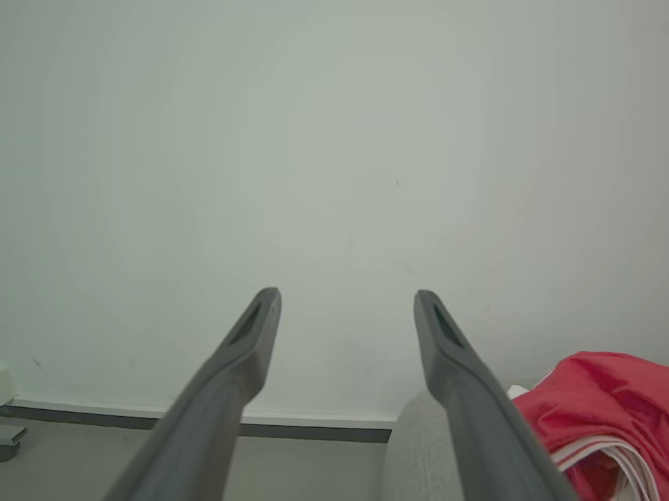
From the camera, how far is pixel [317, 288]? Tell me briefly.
About 683 mm from the camera.
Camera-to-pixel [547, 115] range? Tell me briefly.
It's 551 mm away.
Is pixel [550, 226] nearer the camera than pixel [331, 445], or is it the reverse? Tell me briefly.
The nearer one is pixel [550, 226].
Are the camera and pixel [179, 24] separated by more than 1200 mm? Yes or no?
no
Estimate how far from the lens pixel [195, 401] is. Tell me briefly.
Maybe 69 mm.
